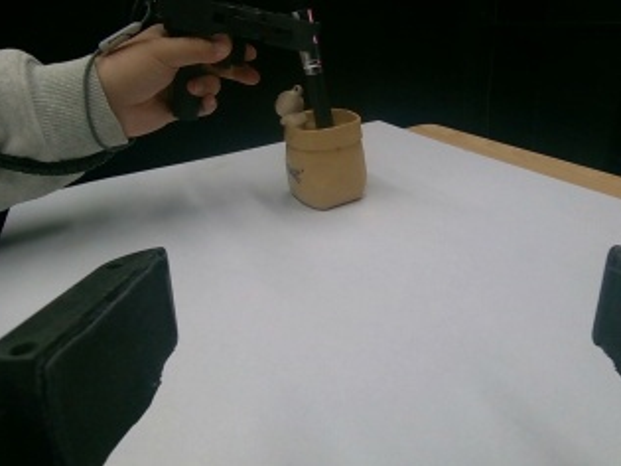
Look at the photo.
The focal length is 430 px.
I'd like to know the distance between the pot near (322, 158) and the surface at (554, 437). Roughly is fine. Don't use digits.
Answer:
Eleven inches.
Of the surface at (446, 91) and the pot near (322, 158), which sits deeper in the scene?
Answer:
The surface at (446, 91).
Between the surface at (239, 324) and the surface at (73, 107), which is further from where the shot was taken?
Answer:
The surface at (73, 107).
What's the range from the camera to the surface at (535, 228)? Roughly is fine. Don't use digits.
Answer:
Thirteen inches.
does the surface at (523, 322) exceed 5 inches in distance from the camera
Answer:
Yes.
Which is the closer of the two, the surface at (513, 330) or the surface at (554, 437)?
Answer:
The surface at (554, 437).
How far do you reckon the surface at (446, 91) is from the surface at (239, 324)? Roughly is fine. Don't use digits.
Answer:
Fifty-three inches.
